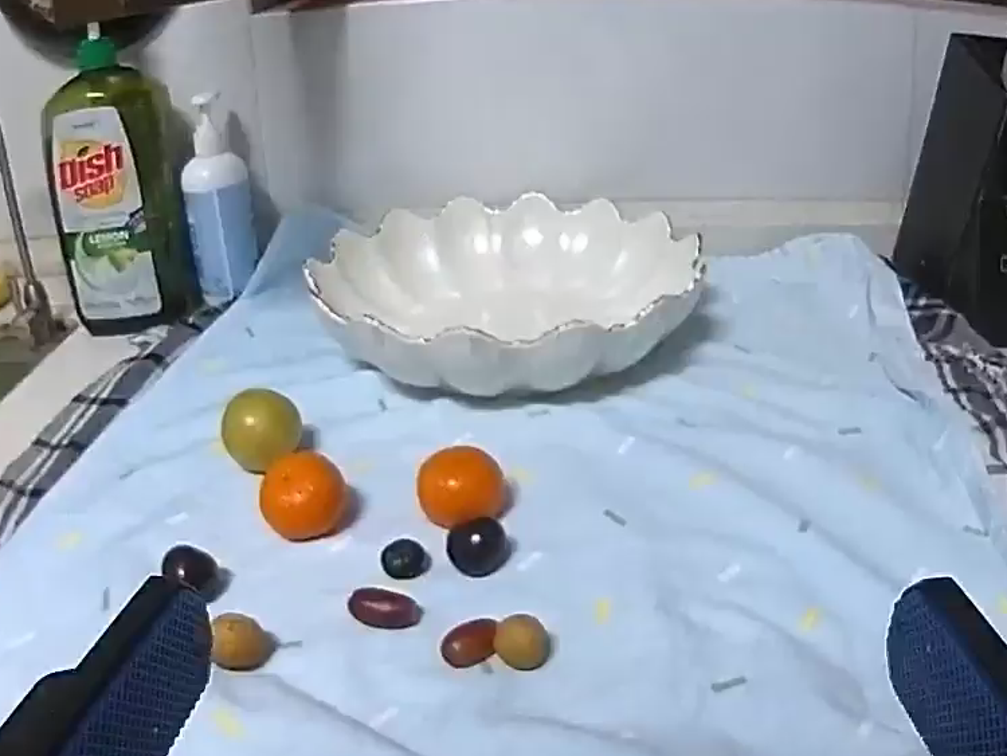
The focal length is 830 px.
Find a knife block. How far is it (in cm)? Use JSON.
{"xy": [959, 243], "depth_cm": 57.9}
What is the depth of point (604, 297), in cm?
64.2
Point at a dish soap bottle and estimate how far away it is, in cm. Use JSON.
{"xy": [109, 177], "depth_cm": 58.9}
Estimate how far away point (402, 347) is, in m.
0.483
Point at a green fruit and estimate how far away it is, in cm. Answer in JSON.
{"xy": [258, 431], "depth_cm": 44.2}
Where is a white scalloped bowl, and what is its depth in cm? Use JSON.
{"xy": [467, 298], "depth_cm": 66.6}
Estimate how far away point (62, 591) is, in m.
0.350
